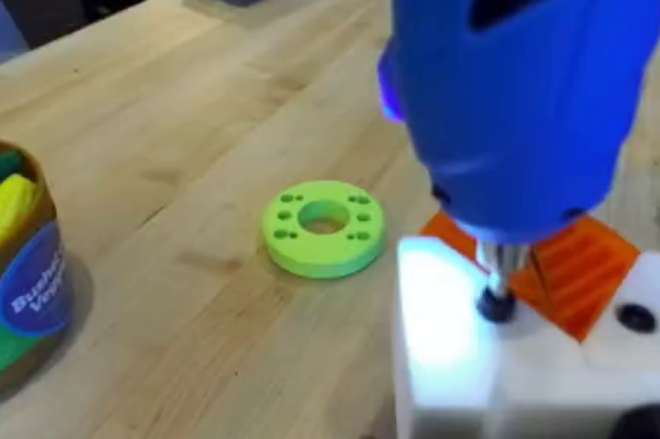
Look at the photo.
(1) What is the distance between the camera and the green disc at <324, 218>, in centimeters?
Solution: Around 41.4 centimeters
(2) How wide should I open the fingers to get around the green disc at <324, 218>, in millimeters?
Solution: Around 85 millimeters
